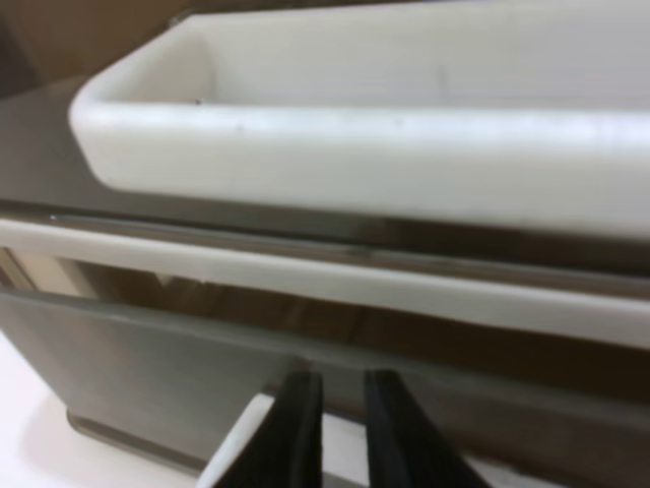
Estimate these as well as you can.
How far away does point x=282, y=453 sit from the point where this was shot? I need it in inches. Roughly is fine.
3 in
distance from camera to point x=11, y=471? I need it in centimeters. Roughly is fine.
23 cm
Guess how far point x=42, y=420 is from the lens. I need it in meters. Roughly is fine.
0.24 m
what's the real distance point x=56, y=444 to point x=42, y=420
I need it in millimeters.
14 mm
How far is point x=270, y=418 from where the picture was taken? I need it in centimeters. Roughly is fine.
10 cm
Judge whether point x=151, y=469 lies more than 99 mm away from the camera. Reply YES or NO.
YES
